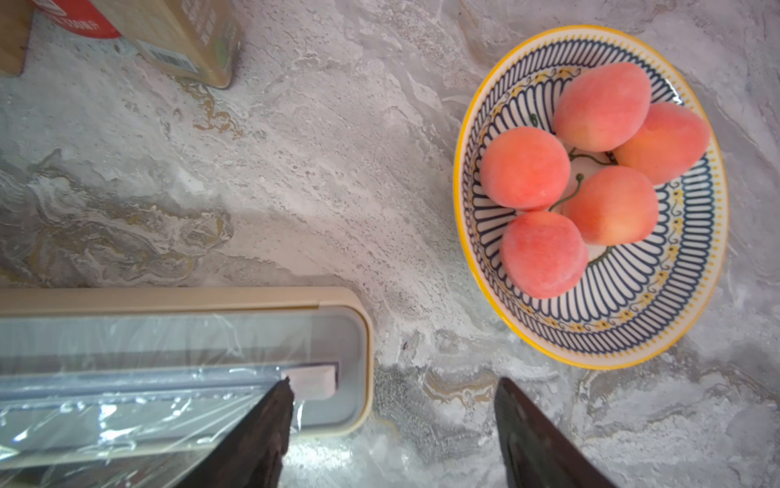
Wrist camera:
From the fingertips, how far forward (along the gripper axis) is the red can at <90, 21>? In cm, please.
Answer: Approximately 10.8 cm
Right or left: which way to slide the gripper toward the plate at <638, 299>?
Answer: Right
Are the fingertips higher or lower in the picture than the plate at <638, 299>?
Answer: Lower
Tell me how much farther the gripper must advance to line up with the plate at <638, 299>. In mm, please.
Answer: Approximately 104 mm
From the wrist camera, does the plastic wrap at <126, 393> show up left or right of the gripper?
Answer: Left
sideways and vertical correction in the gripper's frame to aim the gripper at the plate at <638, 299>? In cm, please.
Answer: Right by 18.4 cm, down by 4.1 cm
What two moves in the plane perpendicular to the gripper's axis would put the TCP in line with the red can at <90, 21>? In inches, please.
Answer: Left by 6.1 in, up by 4.7 in
